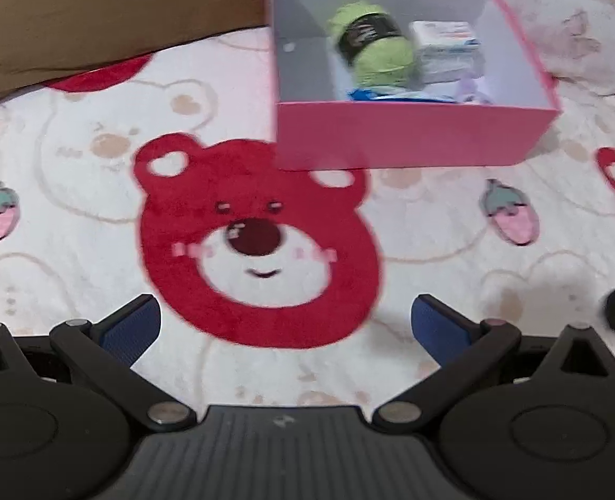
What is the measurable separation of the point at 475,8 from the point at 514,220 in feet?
0.917

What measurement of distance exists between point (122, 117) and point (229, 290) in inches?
9.76

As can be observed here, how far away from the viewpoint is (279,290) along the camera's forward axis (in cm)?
35.3

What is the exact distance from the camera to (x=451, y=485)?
48mm

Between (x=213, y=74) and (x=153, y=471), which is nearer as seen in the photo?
(x=153, y=471)

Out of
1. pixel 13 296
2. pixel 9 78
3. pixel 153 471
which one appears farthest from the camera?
pixel 9 78

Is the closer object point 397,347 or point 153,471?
point 153,471

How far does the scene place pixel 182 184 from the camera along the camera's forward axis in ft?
1.252

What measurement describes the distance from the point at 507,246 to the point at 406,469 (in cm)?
38.4

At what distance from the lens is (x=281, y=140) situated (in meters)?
0.343

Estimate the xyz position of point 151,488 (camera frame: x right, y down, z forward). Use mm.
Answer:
(-21, 35, 45)

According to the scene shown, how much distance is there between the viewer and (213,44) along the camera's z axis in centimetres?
44.2

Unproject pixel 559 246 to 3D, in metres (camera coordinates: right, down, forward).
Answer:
(0.284, 0.004, 0.380)

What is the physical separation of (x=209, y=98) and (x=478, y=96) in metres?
0.313

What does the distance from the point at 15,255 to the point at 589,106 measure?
785 millimetres

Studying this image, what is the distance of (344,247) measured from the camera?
373 mm

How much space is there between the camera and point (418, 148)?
0.370 m

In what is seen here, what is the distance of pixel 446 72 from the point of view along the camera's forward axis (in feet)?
1.421

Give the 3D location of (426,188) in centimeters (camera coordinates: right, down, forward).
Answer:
(12.6, -6.2, 40.2)

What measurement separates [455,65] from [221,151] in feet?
1.001

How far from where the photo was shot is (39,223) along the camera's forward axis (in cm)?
35.7

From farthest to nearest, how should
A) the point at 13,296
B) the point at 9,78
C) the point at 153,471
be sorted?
the point at 9,78 → the point at 13,296 → the point at 153,471
